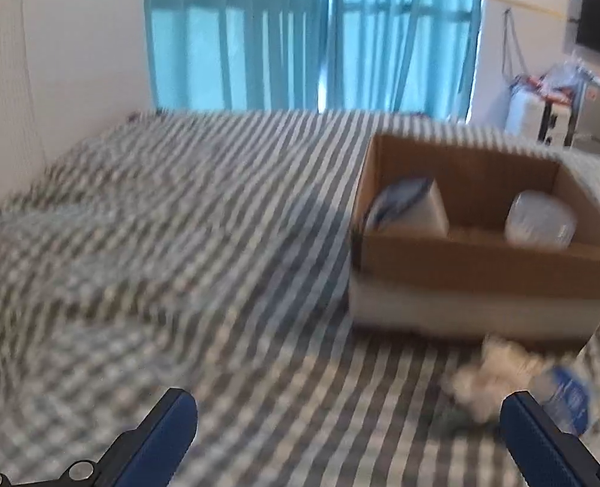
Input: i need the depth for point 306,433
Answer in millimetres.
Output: 218
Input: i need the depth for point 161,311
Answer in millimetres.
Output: 299
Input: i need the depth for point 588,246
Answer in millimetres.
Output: 252
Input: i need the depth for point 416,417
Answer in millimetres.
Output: 221
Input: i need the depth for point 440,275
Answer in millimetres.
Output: 223
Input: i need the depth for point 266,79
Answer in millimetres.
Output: 1414
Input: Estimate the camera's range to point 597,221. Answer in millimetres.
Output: 243
